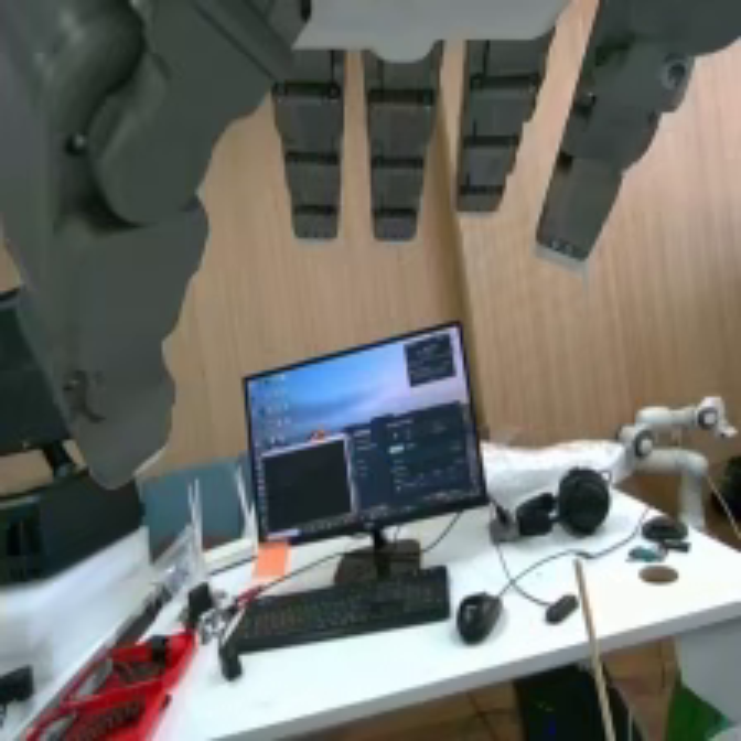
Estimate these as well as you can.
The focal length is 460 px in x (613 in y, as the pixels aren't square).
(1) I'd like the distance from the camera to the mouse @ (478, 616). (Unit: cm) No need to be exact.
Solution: about 73 cm
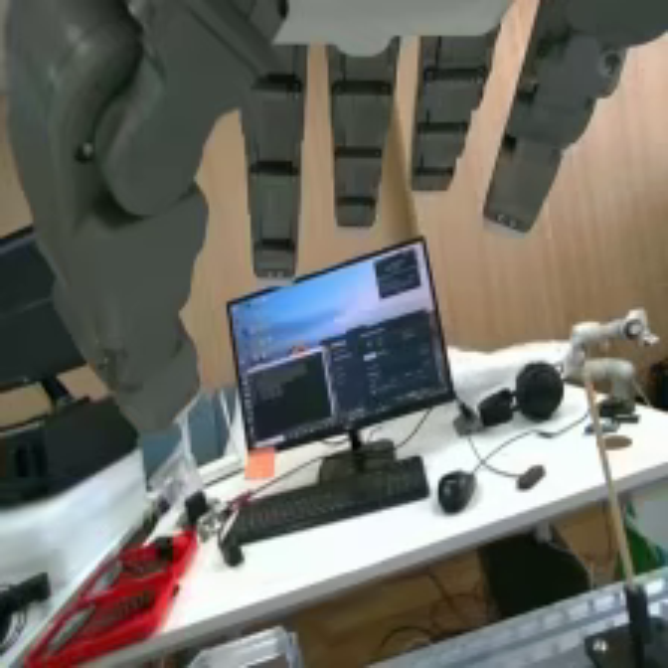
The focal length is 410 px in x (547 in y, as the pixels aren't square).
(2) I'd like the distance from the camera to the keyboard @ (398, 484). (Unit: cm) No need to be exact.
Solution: about 85 cm
